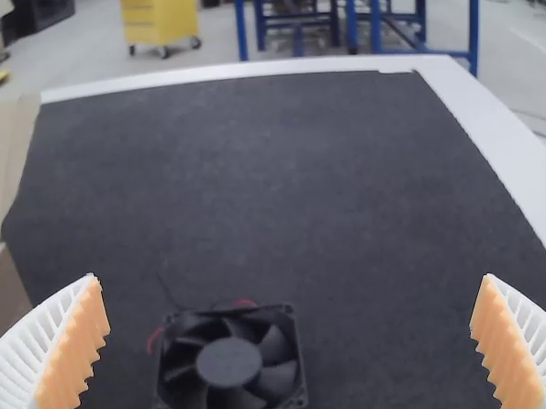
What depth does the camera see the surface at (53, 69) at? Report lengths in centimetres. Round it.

422 cm

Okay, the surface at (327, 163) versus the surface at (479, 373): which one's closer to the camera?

the surface at (479, 373)

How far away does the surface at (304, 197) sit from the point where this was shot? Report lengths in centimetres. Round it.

53 cm

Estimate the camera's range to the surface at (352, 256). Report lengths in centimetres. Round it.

44 cm

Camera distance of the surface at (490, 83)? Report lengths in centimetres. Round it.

323 cm

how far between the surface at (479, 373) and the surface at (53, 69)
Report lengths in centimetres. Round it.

472 cm

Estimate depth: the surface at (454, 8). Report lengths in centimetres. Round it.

532 cm

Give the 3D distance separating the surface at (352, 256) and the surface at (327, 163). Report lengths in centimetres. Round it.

19 cm

